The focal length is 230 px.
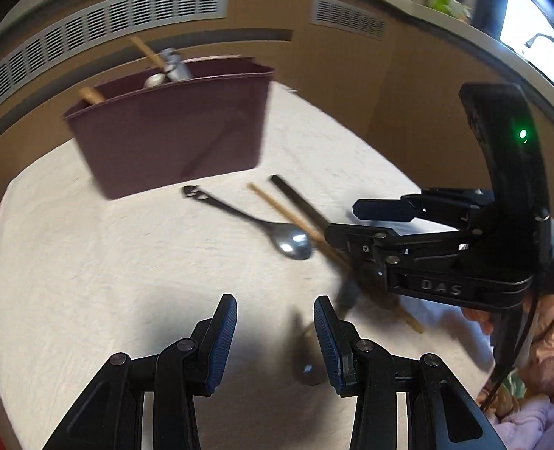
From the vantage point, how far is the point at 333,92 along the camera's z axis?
569 mm

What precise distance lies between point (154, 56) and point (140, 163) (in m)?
0.12

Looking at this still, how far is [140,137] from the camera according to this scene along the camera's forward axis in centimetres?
16.3

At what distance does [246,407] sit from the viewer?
114 millimetres

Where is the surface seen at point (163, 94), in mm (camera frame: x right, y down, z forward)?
(-86, -101, 142)

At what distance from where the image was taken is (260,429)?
0.10 metres

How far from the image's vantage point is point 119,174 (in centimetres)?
18.1

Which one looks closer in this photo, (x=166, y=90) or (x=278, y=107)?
(x=166, y=90)

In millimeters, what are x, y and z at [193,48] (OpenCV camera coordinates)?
(-145, -317, 305)

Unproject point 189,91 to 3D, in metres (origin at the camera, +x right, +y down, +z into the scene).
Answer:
(-0.066, -0.104, 0.149)

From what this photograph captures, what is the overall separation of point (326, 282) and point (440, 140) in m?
0.70

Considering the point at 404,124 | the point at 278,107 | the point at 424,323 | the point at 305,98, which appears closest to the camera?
the point at 424,323

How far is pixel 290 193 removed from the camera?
0.744ft

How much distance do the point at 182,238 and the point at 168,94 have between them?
119 millimetres

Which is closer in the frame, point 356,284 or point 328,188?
point 356,284

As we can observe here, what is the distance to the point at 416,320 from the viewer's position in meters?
0.16

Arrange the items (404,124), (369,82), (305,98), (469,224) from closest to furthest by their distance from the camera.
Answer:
(469,224), (305,98), (369,82), (404,124)

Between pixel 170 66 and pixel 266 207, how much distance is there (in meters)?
0.18

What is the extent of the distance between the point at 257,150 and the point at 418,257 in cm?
18.0

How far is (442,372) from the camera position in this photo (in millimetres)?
51

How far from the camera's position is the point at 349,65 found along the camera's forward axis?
0.51 m

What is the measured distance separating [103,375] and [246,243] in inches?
5.86

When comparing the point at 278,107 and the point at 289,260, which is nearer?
the point at 289,260
